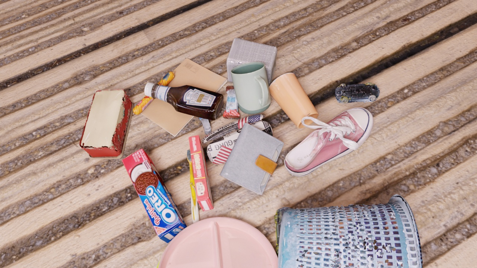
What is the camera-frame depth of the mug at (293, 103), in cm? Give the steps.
Edge pixels: (273, 80), (303, 127)
Real size parallel to the image plane ≈ 13.4 cm
Size in pixels = √((303 - 273)² + (127 - 80)²) = 56 px
Focal length ≈ 340 px
Distance = focal length × real size / size in pixels = 340 × 13.4 / 56 = 81.4 cm
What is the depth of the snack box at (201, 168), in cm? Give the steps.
Edge pixels: (193, 136), (206, 210)
Real size parallel to the image plane ≈ 16.7 cm
Size in pixels = √((206 - 193)² + (210 - 136)²) = 75 px
Distance = focal length × real size / size in pixels = 340 × 16.7 / 75 = 75.7 cm
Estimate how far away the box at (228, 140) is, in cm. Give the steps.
Edge pixels: (208, 158), (269, 123)
Real size parallel to the image plane ≈ 16.6 cm
Size in pixels = √((269 - 208)² + (158 - 123)²) = 70 px
Distance = focal length × real size / size in pixels = 340 × 16.6 / 70 = 80.6 cm
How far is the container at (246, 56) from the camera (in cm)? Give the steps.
Edge pixels: (226, 61), (275, 61)
Real size parallel to the image plane ≈ 12.7 cm
Size in pixels = 275 - 226 = 49 px
Distance = focal length × real size / size in pixels = 340 × 12.7 / 49 = 88.1 cm
